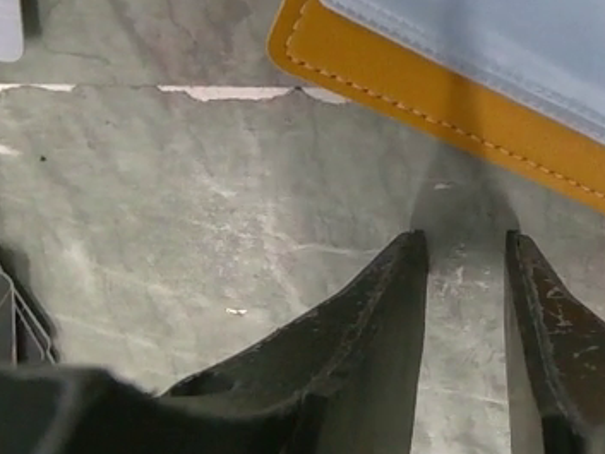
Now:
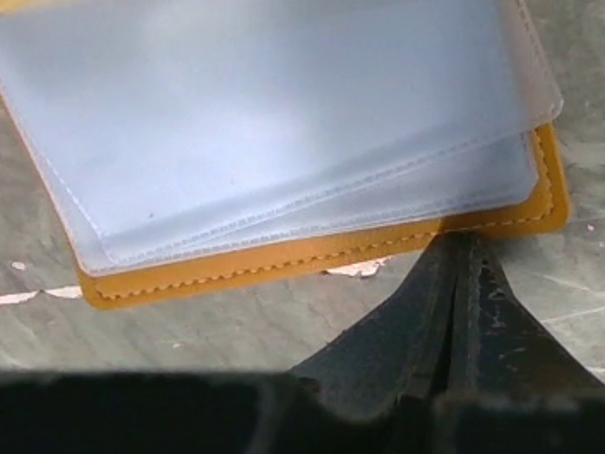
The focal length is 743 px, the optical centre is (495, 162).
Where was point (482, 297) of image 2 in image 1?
on the gripper
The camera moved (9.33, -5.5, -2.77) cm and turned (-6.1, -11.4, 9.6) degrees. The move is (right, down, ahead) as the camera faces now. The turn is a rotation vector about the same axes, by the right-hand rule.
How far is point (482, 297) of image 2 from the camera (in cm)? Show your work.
In image 1: it moves with the camera, so can't triangulate
Depth by eye ≈ 10.4 cm
